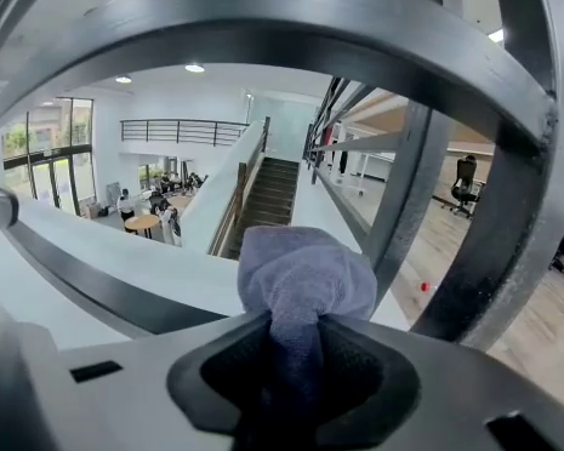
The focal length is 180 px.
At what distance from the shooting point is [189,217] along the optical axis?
244.8 centimetres

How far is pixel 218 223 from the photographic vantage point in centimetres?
350.3

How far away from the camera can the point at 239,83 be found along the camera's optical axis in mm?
5207

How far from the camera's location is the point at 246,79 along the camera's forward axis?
5123 millimetres

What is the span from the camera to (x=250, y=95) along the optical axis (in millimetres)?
6395

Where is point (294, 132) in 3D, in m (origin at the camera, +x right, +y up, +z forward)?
(0.472, 3.843, 7.124)

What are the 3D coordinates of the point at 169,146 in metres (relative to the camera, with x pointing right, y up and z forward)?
(-4.327, 3.011, 6.165)

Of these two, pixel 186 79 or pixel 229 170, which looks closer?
pixel 229 170

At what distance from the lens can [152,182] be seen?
30.754 feet

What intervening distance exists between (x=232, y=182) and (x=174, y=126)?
4642 millimetres

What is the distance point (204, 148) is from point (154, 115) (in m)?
2.722

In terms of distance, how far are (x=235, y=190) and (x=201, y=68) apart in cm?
371.5

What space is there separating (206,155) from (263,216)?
3.577 meters

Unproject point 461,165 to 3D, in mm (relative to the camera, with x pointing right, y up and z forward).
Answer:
(3354, 1141, 2485)

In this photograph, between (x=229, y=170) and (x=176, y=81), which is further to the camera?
(x=176, y=81)

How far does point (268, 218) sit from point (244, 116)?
178.91 inches

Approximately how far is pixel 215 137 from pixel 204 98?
153.5 centimetres

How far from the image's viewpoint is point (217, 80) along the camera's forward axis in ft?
17.019

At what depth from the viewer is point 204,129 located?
598.5 centimetres

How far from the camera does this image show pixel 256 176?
534.7 centimetres
